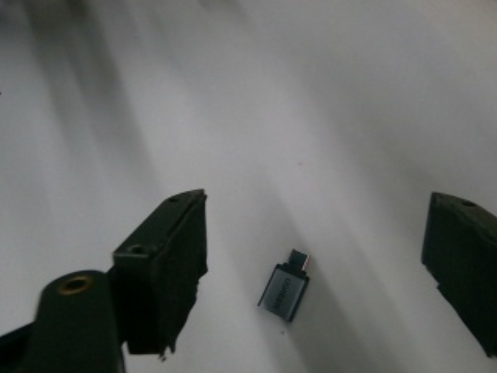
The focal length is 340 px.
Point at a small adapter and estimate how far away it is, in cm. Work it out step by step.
Position in the image: (288, 282)
Endpoints: (275, 312), (301, 254)
Apparent span = sqrt((301 - 275)^2 + (312 - 254)^2) = 64 px
True span: about 2.5 cm
Depth = focal length * true span / apparent span = 340 * 2.5 / 64 = 13.3 cm
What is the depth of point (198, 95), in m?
0.182
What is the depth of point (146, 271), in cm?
6.3
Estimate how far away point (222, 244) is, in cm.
14.8
